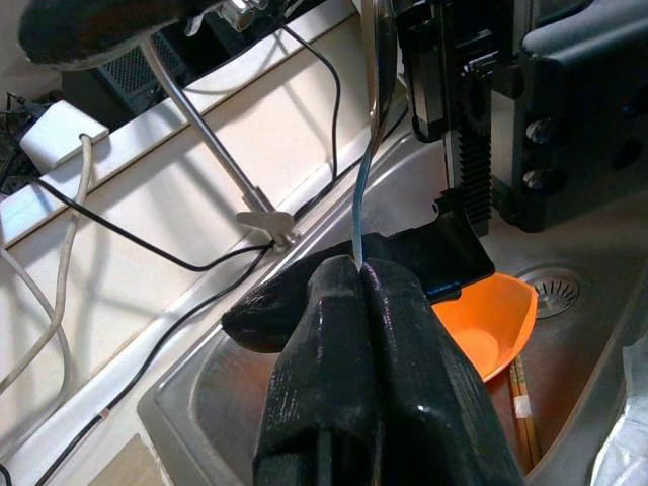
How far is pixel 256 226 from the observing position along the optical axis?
0.506m

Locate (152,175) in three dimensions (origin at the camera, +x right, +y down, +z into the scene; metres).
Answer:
(-0.224, -0.090, 0.524)

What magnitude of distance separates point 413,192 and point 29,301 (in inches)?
19.17

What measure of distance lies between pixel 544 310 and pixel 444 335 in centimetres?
47.9

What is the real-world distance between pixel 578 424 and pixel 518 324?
29.0cm

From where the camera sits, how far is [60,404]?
46.1cm

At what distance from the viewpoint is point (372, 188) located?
580 mm

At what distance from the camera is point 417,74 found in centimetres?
12.1

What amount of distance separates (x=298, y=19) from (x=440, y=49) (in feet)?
1.917

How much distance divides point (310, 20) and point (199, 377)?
1.766 ft

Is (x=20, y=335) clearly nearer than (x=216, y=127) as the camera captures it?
Yes

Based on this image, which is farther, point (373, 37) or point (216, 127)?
point (216, 127)

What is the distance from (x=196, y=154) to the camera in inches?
21.92

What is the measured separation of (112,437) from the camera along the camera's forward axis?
0.410 meters

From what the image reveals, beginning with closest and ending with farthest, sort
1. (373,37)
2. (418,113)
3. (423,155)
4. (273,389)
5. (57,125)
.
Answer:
(273,389), (373,37), (418,113), (57,125), (423,155)

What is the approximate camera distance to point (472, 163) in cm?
13.1

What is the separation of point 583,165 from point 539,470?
0.431 ft

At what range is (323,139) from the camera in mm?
677

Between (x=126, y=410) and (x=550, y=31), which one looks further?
(x=126, y=410)

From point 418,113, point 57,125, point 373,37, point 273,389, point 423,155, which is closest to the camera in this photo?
point 273,389

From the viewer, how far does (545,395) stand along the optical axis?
0.395m

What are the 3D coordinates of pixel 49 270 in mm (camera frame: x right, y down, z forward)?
(-309, 27, 454)

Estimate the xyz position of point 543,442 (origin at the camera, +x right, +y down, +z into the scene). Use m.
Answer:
(0.192, 0.175, 0.363)
